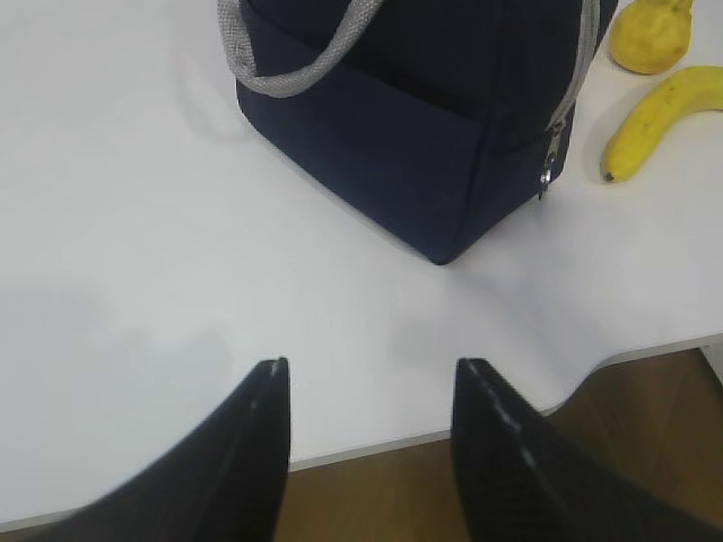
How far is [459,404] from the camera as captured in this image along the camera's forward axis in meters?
0.126

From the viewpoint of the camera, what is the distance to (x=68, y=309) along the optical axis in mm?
349

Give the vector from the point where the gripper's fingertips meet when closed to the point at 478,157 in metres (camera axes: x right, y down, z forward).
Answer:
(0.064, -0.089, 0.196)

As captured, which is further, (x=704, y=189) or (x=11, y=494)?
(x=704, y=189)

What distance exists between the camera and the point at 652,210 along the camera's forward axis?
434 millimetres

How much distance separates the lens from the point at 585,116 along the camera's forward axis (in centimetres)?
49.9

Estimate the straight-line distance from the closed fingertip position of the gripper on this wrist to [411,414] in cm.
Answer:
21.1

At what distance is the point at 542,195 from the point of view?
43.1cm

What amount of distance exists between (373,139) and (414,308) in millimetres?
113

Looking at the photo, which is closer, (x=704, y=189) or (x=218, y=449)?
(x=218, y=449)

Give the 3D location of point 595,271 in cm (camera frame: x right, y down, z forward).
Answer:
(16.5, 1.4, 39.4)

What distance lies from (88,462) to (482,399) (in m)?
0.260

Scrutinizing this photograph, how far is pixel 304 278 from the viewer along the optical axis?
0.375 m

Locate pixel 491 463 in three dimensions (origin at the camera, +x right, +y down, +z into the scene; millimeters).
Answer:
(25, 40, 105)

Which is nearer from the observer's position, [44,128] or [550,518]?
[550,518]

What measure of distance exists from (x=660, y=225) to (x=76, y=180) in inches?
17.30

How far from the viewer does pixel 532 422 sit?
0.314 ft

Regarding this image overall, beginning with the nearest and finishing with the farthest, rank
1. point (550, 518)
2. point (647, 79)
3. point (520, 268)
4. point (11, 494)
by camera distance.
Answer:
point (550, 518) < point (11, 494) < point (520, 268) < point (647, 79)

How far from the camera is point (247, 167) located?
1.427 ft

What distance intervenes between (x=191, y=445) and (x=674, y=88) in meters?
0.521

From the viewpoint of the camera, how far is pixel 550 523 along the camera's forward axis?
0.077 m

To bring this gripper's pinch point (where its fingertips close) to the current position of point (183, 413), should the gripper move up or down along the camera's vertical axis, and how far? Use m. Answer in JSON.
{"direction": "down", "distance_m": 0.055}

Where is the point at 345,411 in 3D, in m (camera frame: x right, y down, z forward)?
(-0.009, 0.092, 0.320)

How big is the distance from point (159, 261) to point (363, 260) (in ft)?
0.451

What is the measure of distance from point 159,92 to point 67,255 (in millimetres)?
179

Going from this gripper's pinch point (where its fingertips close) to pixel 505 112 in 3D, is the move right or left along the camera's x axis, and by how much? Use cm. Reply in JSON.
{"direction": "right", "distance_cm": 7.4}

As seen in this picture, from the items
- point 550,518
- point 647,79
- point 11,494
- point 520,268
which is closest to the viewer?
point 550,518
